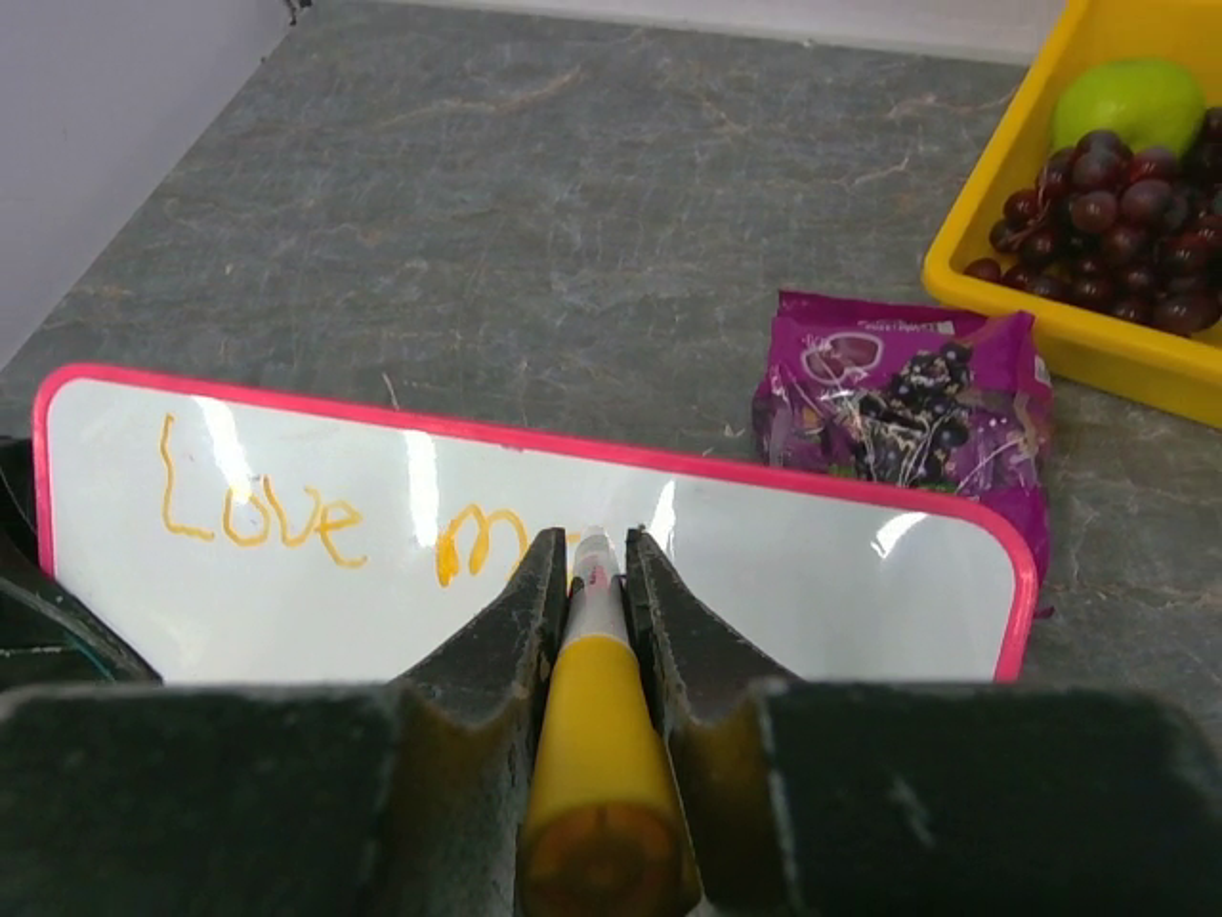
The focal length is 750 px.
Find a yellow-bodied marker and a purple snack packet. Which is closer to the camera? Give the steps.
Yellow-bodied marker: pixel (604, 851), depth ≈ 6.3 cm
Purple snack packet: pixel (909, 396), depth ≈ 34.3 cm
Depths: 6.3 < 34.3
Answer: yellow-bodied marker
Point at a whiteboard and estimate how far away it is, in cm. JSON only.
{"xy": [260, 535], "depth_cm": 27.0}
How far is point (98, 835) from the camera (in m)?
0.031
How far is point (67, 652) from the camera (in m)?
0.287
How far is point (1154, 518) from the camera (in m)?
0.362
